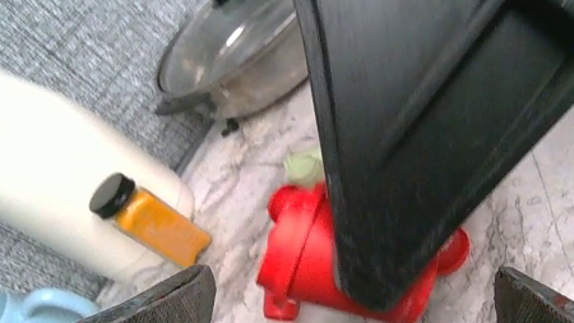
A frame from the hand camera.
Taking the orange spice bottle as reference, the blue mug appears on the left side in the photo.
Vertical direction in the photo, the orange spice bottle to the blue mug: down.
